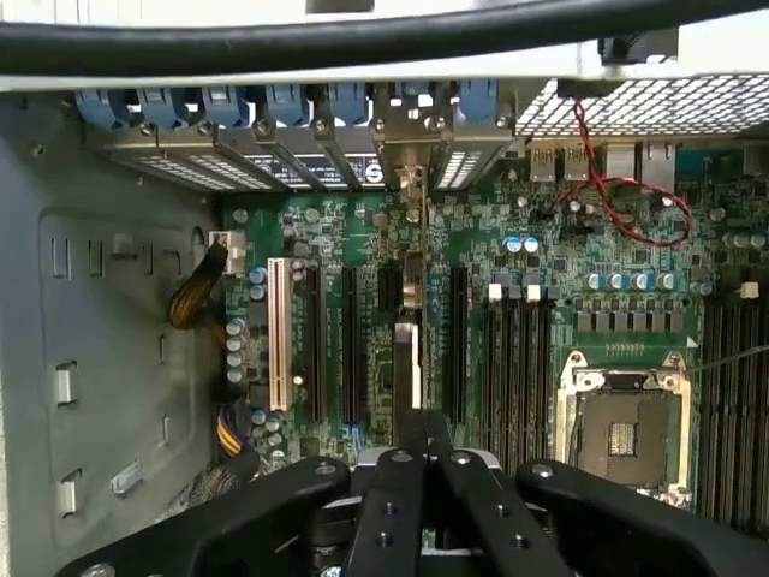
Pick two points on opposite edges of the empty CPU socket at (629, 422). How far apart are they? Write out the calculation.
Real span ≈ 7.6 cm
Endpoints: (558, 422), (690, 423)
Apparent span = √((690 − 558)² + (423 − 422)²) = 132 px
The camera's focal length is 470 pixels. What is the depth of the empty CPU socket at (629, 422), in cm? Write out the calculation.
Depth = focal length × real span / apparent span = 470 × 7.6 / 132 = 27.1 cm
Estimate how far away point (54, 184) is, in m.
0.150
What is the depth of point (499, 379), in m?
0.270
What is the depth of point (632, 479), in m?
0.270
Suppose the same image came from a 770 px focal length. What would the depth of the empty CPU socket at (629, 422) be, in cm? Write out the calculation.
Depth = focal length × real span / apparent span = 770 × 7.6 / 132 = 44.3 cm
